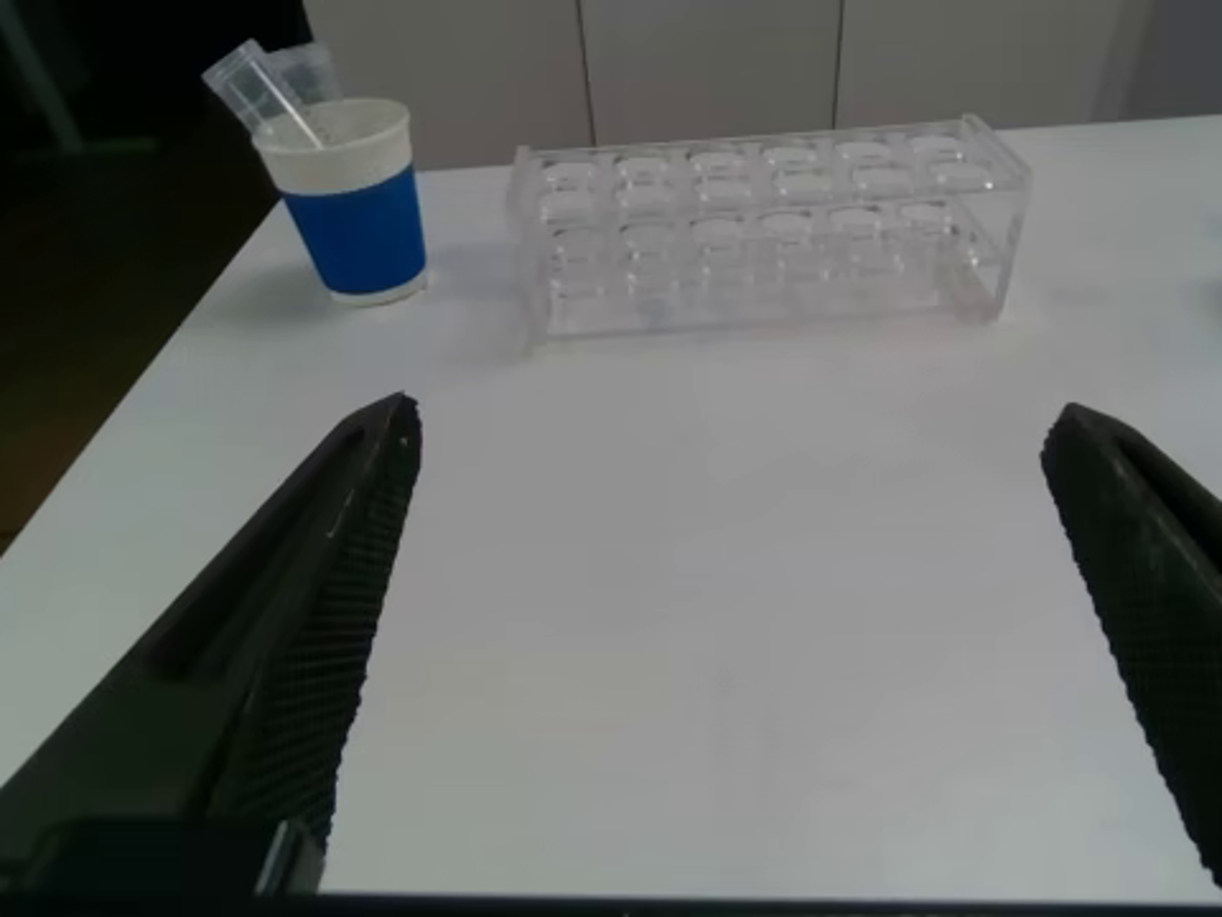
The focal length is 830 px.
wondering how long the blue-and-white paper cup is -> approximately 4.2 inches
Looking at the picture, what's the actual width of the blue-and-white paper cup? -> approximately 2.6 inches
From the camera, how far is the blue-and-white paper cup? -> approximately 15.9 inches
